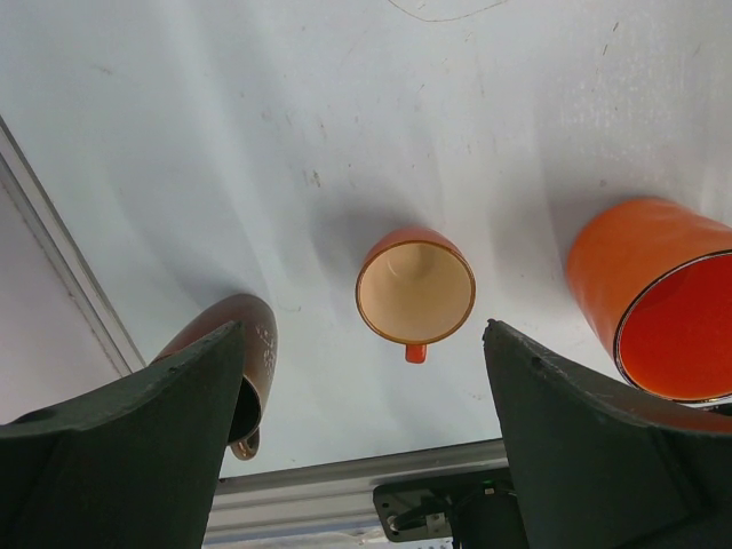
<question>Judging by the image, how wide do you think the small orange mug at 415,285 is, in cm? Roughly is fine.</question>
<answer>My estimate is 7 centimeters.</answer>
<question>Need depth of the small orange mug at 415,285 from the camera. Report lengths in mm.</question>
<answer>The camera is 285 millimeters from the small orange mug at 415,285.</answer>
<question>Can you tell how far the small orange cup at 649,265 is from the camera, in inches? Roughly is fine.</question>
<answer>I'd say 8 inches.</answer>
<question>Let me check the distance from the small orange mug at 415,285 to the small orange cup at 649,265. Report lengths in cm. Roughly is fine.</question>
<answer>Around 13 centimeters.</answer>
